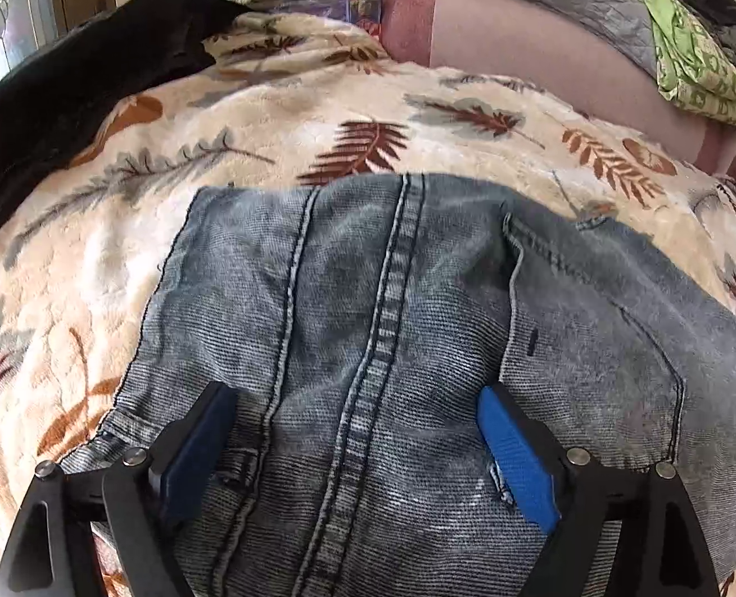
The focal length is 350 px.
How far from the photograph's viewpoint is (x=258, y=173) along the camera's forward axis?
8.36 inches

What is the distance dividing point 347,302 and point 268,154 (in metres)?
0.167

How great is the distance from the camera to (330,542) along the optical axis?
7.4 centimetres

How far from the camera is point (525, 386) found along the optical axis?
102 millimetres

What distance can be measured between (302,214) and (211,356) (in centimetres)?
6.4

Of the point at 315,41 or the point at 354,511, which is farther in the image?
the point at 315,41

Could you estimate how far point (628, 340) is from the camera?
139mm

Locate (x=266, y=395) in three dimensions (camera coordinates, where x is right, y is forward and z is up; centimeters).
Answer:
(-3.1, 10.1, -3.0)

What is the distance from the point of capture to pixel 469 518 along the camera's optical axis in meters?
0.079

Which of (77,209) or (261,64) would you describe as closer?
(77,209)

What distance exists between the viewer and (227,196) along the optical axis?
0.482ft

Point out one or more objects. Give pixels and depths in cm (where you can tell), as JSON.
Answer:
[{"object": "leaf-print blanket", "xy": [299, 132], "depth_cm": 25.4}, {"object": "black garment", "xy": [46, 93]}, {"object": "pink headboard", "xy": [524, 48], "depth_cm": 43.0}, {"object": "green patterned cloth", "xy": [715, 71]}, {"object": "window", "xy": [1, 20]}]

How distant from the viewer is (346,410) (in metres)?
0.097

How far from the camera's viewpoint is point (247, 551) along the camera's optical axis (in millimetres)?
70

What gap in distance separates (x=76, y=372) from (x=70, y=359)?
0.41 inches

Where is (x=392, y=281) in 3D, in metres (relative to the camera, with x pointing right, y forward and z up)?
(0.008, 0.117, 0.006)

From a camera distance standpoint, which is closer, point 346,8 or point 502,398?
point 502,398

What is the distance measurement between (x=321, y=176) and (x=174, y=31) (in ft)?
1.350
